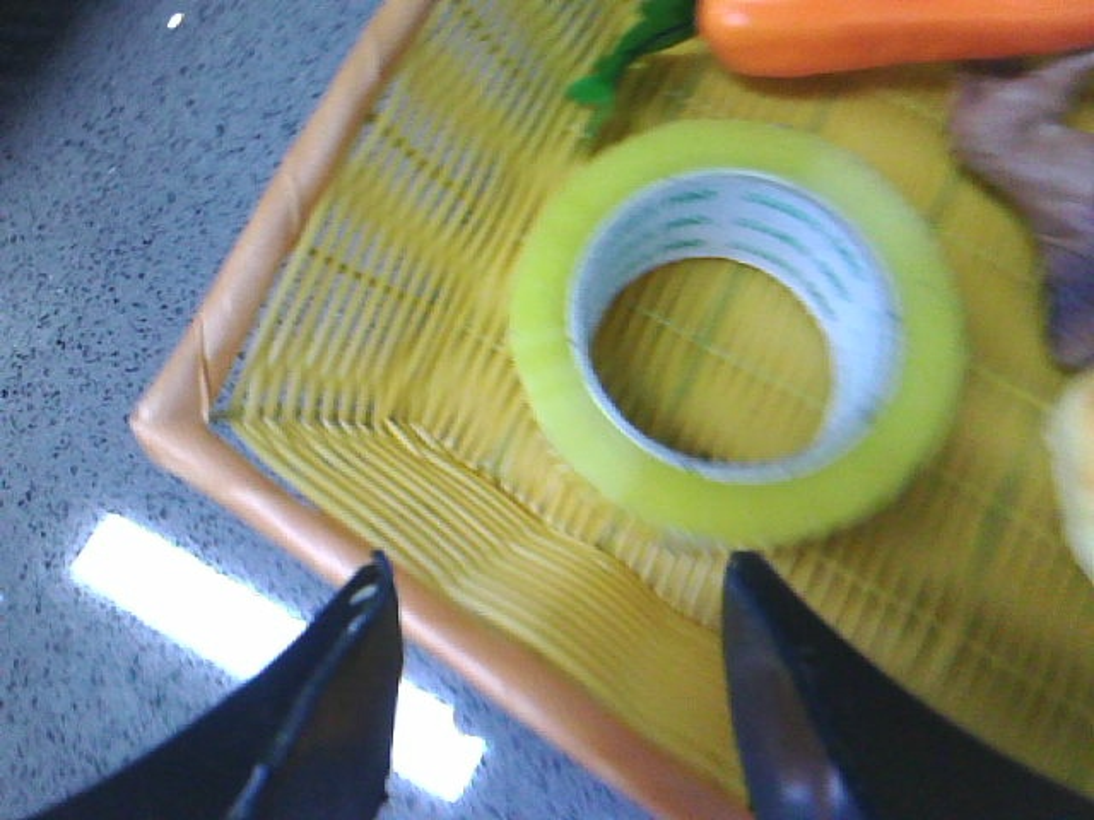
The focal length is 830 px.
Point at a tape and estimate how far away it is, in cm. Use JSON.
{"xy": [770, 197], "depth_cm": 22.6}
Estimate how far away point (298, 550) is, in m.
0.192
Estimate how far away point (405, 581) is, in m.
0.188
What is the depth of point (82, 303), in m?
0.292
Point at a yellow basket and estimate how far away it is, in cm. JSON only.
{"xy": [359, 294], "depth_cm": 24.1}
